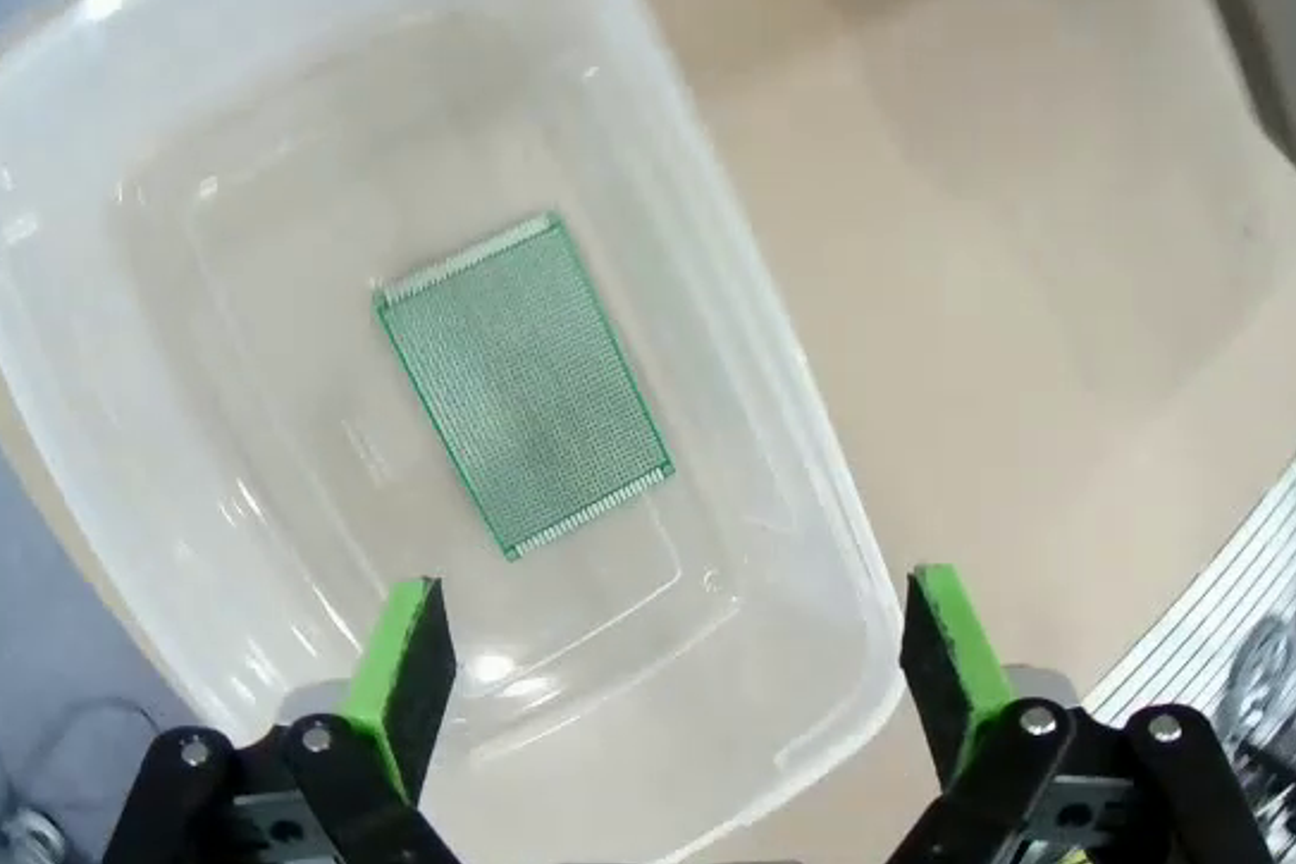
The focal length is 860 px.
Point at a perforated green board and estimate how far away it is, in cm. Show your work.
Pixel: (502, 337)
Opposite edges: (460, 251), (593, 516)
Size in the image = √((593 - 460)² + (516 - 251)²) = 297 px
Physical size ≈ 12.0 cm
Distance from the camera = focal length × physical size / size in the image = 860 × 12.0 / 297 = 34.7 cm
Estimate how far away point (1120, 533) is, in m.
0.457
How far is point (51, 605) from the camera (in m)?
0.966
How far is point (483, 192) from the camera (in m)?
0.324
